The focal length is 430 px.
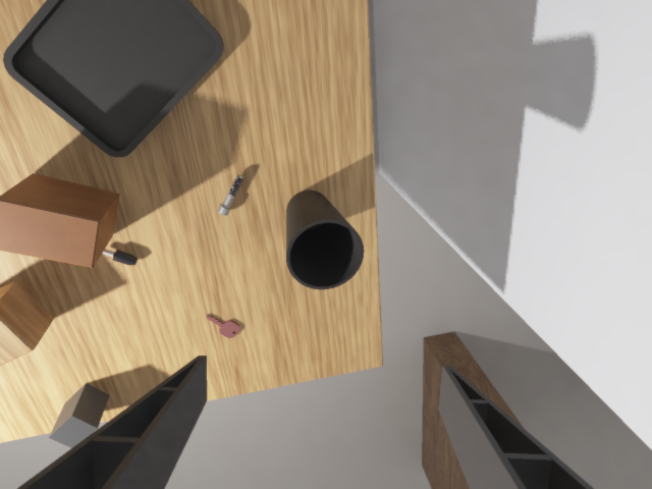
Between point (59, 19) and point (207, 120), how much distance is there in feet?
0.445

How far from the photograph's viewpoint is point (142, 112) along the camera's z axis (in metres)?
0.393

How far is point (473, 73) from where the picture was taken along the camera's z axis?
27.16 inches

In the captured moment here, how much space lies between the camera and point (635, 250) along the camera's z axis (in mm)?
435

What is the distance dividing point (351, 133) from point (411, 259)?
110.3cm

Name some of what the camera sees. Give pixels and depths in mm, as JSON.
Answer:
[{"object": "plug", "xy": [121, 257], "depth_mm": 441}, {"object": "key", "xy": [226, 327], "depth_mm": 510}, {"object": "bolt", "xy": [230, 197], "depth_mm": 435}, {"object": "cup", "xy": [321, 243], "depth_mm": 446}, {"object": "tray", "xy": [113, 63], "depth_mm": 373}, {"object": "block", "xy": [57, 220], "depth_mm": 355}]

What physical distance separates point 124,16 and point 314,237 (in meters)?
0.258

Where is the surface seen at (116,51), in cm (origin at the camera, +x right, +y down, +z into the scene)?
(-17.8, -16.4, 36.9)

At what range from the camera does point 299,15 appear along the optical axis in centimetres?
38.4

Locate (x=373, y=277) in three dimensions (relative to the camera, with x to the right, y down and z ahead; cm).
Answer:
(5.7, 4.0, 51.9)

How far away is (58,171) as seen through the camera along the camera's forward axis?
1.330 ft

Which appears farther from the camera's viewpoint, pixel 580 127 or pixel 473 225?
pixel 473 225

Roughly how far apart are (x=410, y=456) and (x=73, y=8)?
2.062 m

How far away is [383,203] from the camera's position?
1386 millimetres

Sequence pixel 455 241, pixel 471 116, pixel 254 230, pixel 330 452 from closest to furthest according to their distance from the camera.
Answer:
pixel 254 230 → pixel 471 116 → pixel 455 241 → pixel 330 452

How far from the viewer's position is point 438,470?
1.744 meters

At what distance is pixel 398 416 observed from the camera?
6.006 ft

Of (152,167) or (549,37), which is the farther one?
(549,37)
